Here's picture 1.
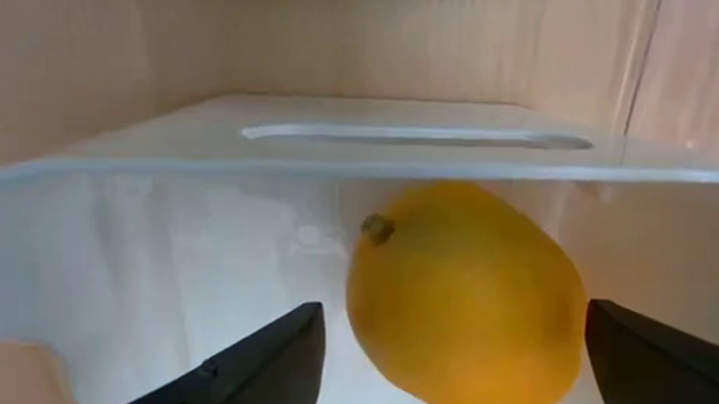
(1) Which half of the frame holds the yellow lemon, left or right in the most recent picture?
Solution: right
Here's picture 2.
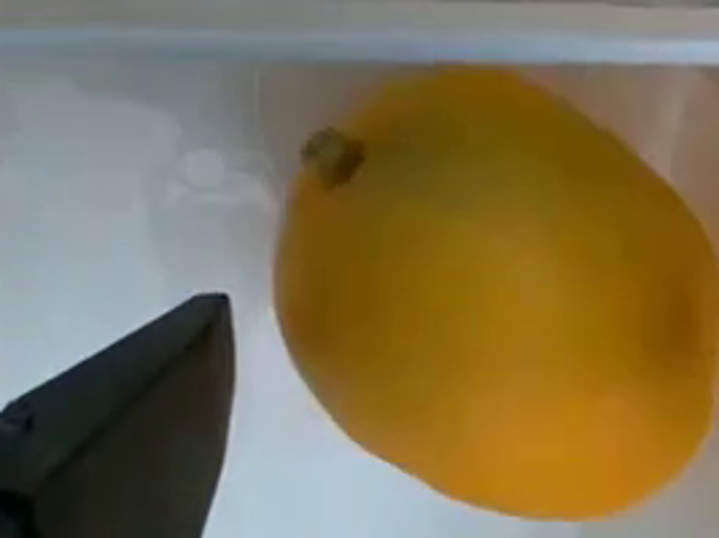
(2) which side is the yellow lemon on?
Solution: right
